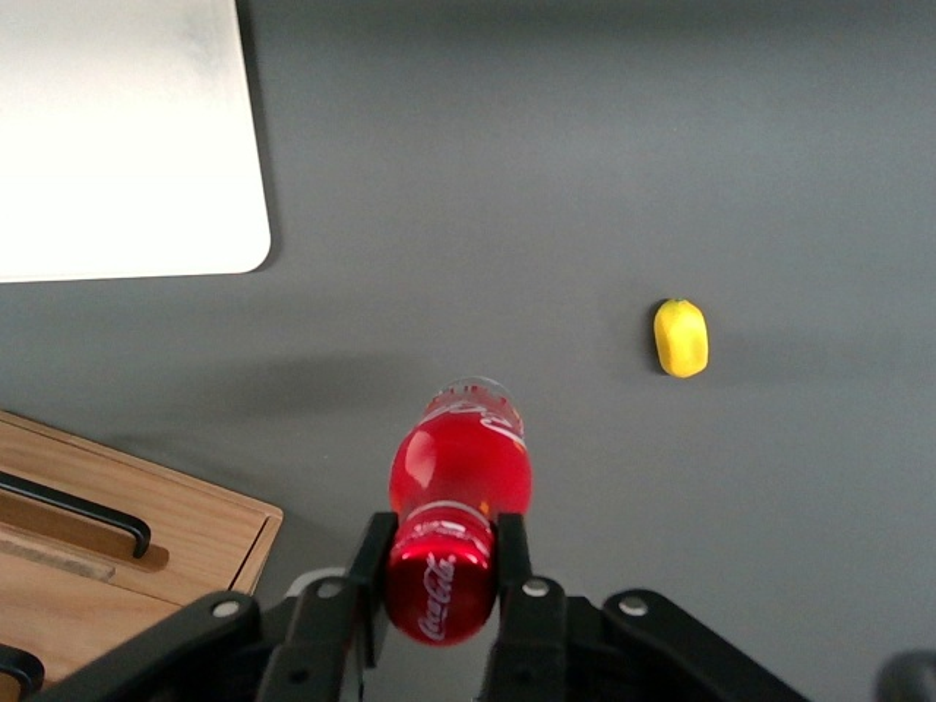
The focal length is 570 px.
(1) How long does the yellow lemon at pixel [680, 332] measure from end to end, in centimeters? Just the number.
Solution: 7.7
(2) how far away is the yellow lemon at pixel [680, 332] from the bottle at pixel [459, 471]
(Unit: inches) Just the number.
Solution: 16.8
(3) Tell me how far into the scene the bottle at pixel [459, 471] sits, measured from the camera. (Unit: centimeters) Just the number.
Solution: 16.9
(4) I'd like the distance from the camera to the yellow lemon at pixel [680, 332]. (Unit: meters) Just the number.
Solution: 0.540
